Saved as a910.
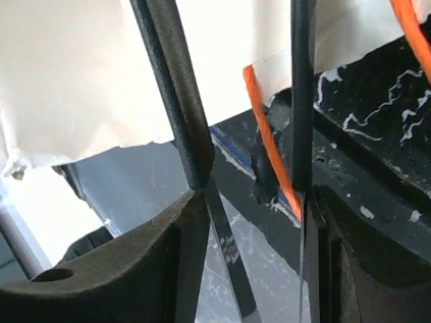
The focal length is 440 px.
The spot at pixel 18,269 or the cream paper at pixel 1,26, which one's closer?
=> The nearer one is the cream paper at pixel 1,26.
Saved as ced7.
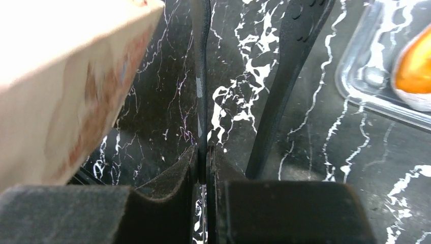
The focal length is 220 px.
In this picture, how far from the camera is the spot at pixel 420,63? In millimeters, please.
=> The spot at pixel 420,63 sits about 137 mm away.
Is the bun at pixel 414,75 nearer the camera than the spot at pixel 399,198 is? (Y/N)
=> Y
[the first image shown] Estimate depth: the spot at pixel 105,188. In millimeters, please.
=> Looks like 686 mm.
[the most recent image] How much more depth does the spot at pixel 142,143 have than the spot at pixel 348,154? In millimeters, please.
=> 128 mm behind.
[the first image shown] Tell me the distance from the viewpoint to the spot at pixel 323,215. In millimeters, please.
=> Maybe 107 mm.
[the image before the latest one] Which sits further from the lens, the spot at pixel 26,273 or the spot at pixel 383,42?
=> The spot at pixel 26,273, it's more distant.
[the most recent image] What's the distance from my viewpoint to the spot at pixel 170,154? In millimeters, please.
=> About 300 mm from the camera.
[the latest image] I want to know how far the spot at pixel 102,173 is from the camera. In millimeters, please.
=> The camera is 377 mm from the spot at pixel 102,173.
